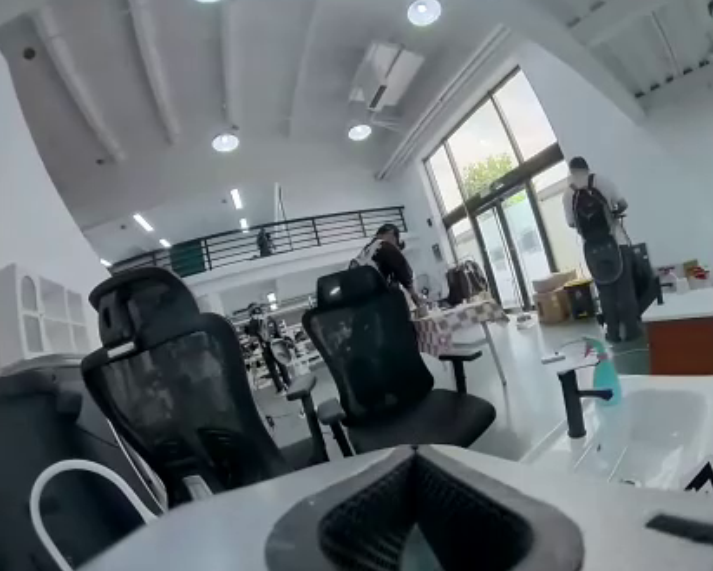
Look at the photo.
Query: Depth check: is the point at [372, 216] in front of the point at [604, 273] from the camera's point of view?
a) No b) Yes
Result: a) No
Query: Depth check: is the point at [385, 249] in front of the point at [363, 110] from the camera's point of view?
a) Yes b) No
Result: a) Yes
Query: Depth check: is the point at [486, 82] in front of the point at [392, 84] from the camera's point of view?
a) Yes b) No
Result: a) Yes
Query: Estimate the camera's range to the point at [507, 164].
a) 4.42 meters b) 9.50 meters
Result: a) 4.42 meters
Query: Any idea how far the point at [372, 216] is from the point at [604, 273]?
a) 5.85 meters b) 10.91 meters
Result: a) 5.85 meters
